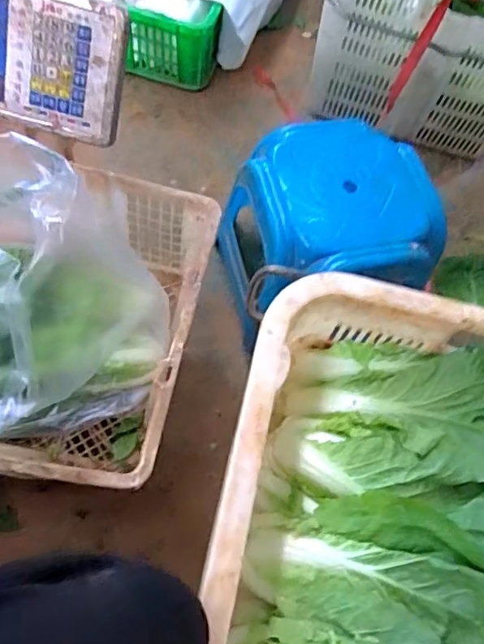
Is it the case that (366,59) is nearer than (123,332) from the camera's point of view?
No

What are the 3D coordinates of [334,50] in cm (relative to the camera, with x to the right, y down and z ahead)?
(16.6, -49.0, 92.7)

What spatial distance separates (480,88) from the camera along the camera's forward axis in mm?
902

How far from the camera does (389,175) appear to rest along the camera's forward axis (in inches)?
27.45

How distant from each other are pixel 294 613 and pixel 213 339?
458mm

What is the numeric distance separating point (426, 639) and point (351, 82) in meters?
0.89

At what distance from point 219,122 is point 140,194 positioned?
1.647ft

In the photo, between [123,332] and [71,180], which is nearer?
[71,180]

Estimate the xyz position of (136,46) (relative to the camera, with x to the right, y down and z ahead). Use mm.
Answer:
(-204, -535, 1009)

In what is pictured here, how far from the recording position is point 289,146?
711mm

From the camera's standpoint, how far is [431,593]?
412 millimetres

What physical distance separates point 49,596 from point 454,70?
94.9 centimetres

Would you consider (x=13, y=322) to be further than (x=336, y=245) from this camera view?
No

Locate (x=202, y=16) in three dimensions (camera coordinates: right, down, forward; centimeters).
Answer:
(-7.1, -55.8, 94.6)

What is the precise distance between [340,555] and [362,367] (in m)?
0.18

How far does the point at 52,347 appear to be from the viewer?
643 millimetres

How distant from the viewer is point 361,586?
1.392 feet

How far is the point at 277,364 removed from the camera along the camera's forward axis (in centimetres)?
44.6

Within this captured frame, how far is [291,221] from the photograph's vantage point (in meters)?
0.67

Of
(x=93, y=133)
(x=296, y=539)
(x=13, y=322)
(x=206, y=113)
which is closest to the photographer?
(x=296, y=539)

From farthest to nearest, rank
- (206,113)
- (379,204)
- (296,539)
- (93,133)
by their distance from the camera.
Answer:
(206,113)
(379,204)
(93,133)
(296,539)

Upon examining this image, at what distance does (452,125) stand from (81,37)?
28.05 inches

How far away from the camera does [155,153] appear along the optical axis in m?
1.06
